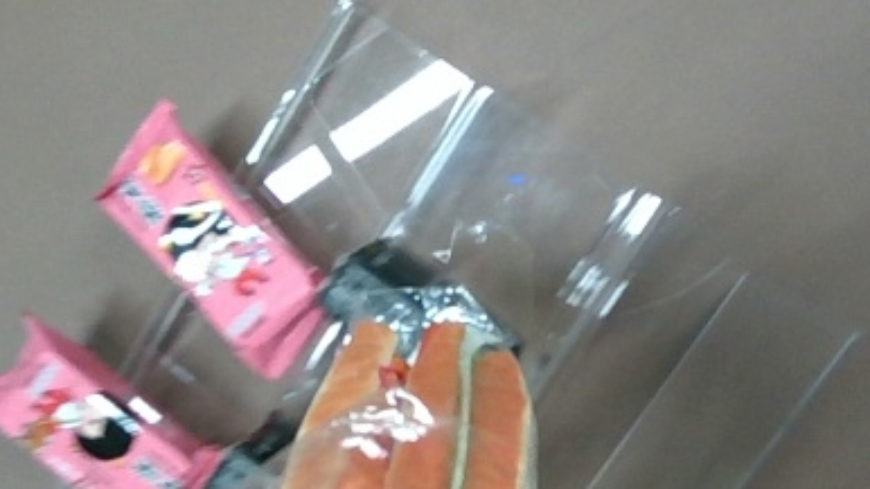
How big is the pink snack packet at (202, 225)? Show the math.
Physical size ≈ 12.0 cm
Endpoints: (129, 147), (310, 341)
Apparent size = √((310 - 129)² + (341 - 147)²) = 265 px
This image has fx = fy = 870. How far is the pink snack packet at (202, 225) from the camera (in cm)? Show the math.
Distance from the camera = focal length × physical size / apparent size = 870 × 12.0 / 265 = 39.4 cm
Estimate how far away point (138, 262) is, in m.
0.460
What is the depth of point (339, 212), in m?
0.445
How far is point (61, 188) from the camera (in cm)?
45.9
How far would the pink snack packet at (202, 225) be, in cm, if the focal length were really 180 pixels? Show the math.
Distance from the camera = focal length × physical size / apparent size = 180 × 12.0 / 265 = 8.2 cm
